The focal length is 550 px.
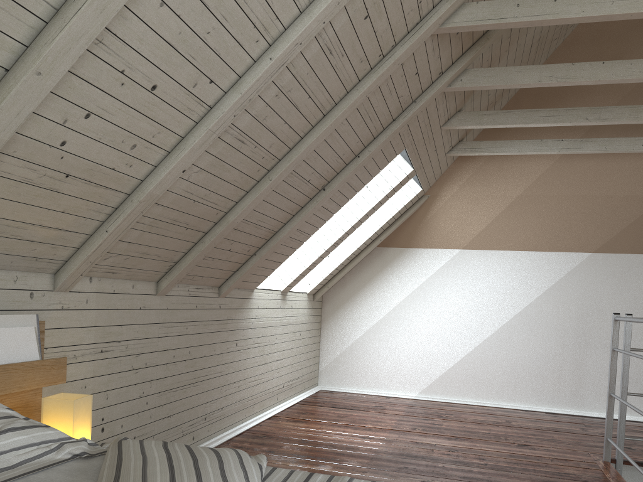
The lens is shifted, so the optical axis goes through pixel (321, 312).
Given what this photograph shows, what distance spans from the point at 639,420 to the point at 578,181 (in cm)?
190

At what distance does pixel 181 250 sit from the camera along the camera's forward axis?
2271 mm

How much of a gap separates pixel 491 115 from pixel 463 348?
205 cm

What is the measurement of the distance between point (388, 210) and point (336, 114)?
221cm

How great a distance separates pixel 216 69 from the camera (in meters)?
1.51

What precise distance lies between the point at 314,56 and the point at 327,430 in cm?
228

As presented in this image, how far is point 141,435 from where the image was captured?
91.3 inches

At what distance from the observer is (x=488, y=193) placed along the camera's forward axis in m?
4.29

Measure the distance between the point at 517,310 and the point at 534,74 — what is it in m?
2.31

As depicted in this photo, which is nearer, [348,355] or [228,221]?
[228,221]

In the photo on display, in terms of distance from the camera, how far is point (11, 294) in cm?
163

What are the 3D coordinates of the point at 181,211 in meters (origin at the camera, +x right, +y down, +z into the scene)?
(-0.51, -0.37, 2.01)

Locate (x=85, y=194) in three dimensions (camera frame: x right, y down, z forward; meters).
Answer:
(-0.67, -0.34, 1.56)

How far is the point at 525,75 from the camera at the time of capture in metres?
2.59

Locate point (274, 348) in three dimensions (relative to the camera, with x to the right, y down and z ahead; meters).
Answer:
(-0.33, 0.25, 3.82)

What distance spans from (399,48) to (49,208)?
1.38 meters

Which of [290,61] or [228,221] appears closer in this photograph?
[290,61]

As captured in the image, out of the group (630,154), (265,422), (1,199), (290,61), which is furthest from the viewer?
(630,154)

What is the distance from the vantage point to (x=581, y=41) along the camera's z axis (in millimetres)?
3534

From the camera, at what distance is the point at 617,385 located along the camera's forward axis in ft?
14.2

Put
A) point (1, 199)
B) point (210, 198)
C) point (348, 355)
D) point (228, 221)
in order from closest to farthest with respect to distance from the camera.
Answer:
point (1, 199), point (210, 198), point (228, 221), point (348, 355)

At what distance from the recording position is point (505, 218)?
4.38 m

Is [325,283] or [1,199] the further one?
[325,283]
